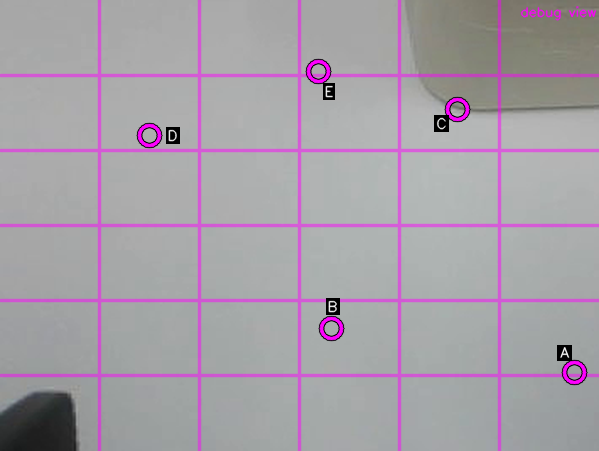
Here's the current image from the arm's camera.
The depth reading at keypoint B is 38.5 cm.
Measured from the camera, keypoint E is 47.2 cm away.
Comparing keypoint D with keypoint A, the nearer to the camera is keypoint A.
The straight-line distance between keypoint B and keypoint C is 14.9 cm.
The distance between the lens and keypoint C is 45.4 cm.
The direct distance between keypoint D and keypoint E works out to 10.0 cm.
